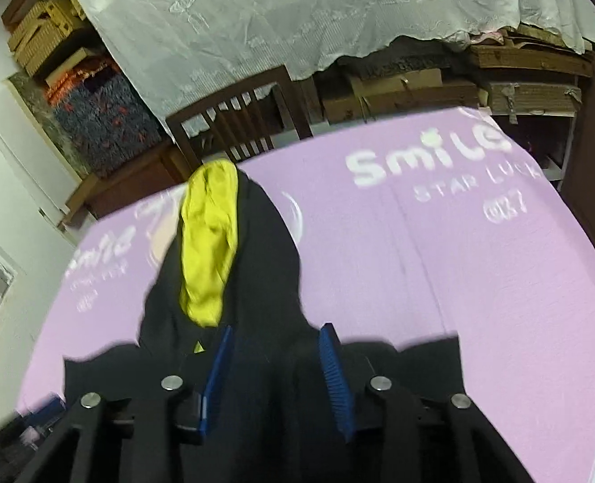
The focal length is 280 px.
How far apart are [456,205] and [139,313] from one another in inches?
15.38

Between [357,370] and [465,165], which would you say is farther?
[465,165]

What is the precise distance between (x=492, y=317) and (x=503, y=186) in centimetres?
16.8

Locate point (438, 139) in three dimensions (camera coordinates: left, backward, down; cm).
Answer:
(-19.8, -33.2, -14.4)

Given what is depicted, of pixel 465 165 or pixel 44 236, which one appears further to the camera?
pixel 44 236

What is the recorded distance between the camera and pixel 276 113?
80.2 cm

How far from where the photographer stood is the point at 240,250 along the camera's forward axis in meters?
0.280

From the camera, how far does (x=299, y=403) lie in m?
0.158

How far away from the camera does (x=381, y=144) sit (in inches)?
14.25

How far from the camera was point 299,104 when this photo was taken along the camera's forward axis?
68.7 centimetres

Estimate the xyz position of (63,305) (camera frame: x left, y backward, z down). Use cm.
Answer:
(45.5, -38.4, 11.5)

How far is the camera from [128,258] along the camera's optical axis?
0.386 m

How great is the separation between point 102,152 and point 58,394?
1.259 meters

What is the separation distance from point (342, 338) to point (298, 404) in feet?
0.224

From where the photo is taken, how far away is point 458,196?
265 mm

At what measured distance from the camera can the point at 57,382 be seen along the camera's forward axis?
255 mm

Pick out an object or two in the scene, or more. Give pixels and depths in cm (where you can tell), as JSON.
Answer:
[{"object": "white lace cloth", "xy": [278, 15]}, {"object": "garment", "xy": [268, 247], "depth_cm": 27.6}, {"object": "purple sheet", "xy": [456, 284], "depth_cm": 20.6}]
